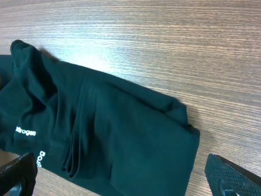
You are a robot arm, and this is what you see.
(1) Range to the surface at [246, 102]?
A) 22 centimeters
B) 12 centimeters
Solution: A) 22 centimeters
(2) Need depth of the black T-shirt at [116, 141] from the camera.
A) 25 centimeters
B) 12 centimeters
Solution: A) 25 centimeters
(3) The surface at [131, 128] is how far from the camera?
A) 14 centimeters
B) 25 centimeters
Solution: B) 25 centimeters
